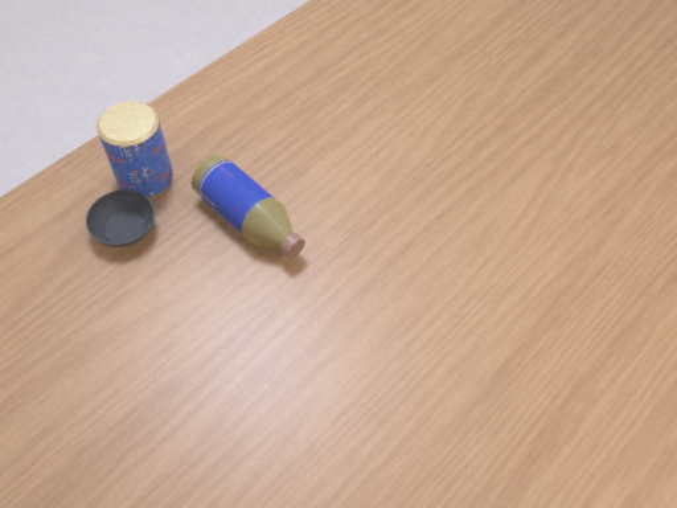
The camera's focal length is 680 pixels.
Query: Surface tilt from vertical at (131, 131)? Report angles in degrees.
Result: 90 degrees
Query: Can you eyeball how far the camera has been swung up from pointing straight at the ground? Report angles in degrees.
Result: 33 degrees
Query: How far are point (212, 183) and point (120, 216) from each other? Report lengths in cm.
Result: 13.2 centimeters
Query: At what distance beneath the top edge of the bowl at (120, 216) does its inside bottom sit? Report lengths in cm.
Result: 2.3 centimeters
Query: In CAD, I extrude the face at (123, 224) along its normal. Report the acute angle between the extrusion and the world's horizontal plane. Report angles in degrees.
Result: 90 degrees
